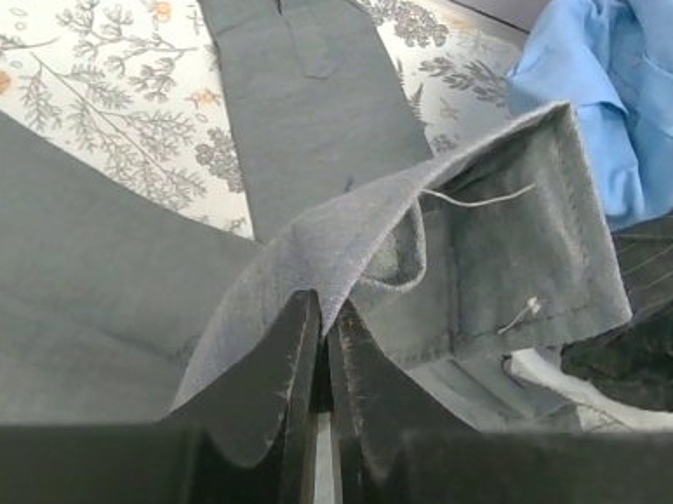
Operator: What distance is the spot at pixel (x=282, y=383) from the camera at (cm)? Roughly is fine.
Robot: approximately 9 cm
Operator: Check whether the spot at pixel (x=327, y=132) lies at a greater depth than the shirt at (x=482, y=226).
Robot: yep
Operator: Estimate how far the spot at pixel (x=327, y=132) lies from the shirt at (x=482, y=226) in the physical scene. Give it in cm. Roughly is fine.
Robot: approximately 35 cm
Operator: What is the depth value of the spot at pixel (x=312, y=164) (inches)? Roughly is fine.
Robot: approximately 20 in
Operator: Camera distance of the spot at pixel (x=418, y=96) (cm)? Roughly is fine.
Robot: approximately 55 cm
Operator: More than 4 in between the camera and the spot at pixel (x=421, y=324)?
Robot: yep
